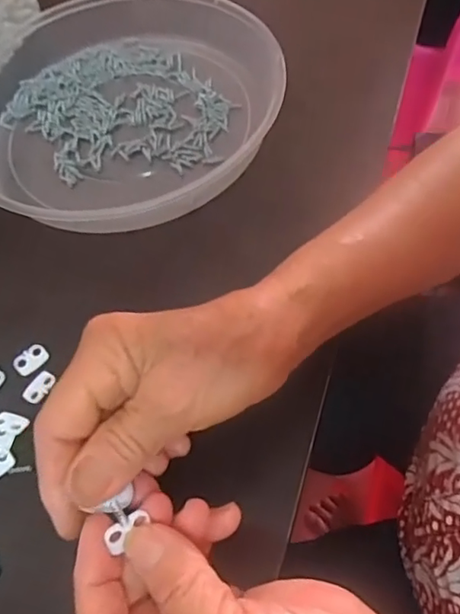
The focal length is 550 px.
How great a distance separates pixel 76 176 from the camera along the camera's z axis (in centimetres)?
40.4

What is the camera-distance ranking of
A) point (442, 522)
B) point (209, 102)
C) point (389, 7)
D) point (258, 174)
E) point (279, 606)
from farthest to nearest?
point (389, 7) > point (209, 102) > point (258, 174) > point (442, 522) > point (279, 606)

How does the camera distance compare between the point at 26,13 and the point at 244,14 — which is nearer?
the point at 244,14

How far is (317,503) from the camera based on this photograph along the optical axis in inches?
32.58

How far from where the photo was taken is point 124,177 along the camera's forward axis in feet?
1.311

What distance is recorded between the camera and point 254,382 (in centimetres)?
22.2

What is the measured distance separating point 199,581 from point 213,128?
311mm

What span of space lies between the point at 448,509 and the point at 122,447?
0.205 metres

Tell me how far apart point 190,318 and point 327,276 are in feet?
0.206

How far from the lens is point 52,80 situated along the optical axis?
460 millimetres

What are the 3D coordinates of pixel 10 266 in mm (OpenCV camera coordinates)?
(-140, -26, 364)

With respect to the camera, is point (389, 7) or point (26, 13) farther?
point (389, 7)

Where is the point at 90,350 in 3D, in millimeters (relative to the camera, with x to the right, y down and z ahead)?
(-55, 17, 224)

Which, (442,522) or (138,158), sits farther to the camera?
(138,158)

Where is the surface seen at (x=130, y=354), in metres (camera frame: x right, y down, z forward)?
(-0.039, 0.019, 0.221)

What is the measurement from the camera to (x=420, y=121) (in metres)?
1.040

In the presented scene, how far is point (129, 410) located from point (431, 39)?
900 mm

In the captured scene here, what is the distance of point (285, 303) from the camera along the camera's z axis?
0.232 m

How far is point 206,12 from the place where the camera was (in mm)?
448

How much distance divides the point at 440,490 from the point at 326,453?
30.6cm

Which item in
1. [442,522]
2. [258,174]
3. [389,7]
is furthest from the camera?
[389,7]

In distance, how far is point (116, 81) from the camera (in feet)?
1.470

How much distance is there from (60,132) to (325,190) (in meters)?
0.206
